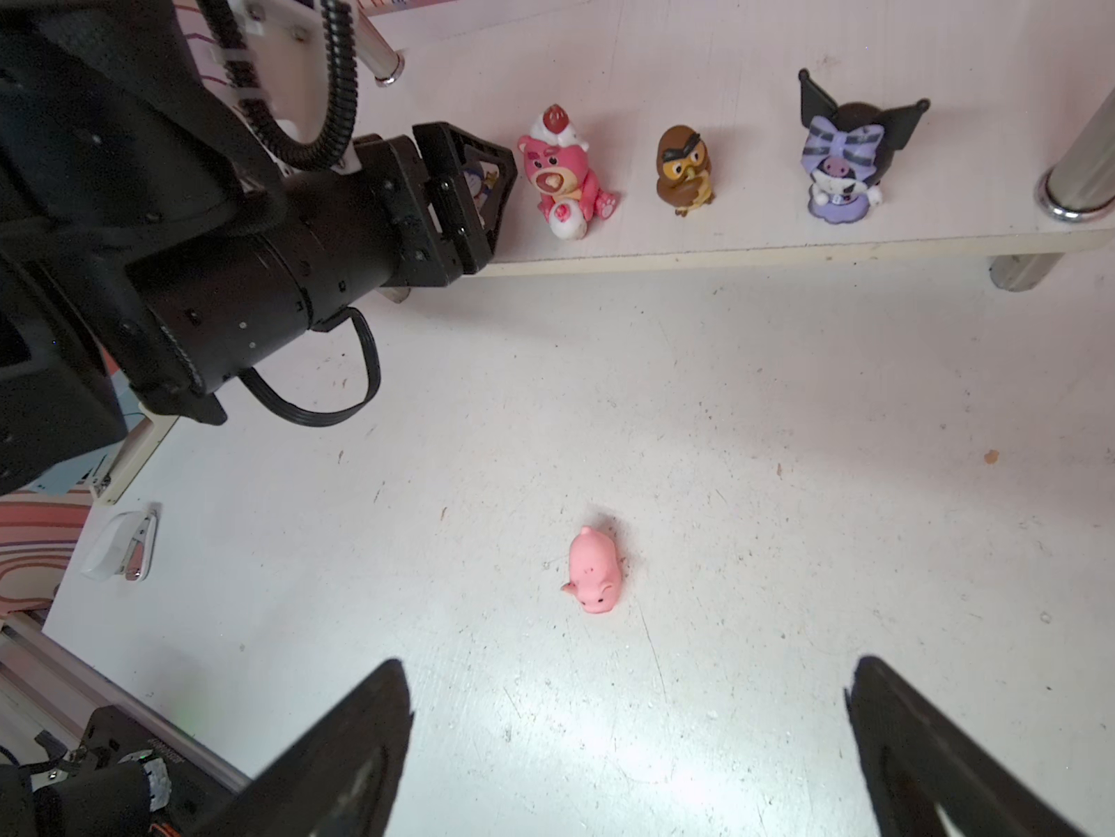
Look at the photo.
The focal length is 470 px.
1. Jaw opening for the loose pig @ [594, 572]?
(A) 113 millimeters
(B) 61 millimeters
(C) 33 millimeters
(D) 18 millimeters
(C) 33 millimeters
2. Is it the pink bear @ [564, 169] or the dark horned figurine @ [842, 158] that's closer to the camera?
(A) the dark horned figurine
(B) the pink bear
(A) the dark horned figurine
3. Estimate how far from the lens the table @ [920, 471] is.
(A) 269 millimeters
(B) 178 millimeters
(A) 269 millimeters
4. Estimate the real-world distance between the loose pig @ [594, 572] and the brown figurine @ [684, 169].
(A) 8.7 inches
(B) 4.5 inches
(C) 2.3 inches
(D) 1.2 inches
(A) 8.7 inches
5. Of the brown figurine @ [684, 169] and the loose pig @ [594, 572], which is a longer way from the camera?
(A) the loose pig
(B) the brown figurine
(A) the loose pig
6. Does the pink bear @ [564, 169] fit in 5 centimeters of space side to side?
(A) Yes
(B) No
(A) Yes
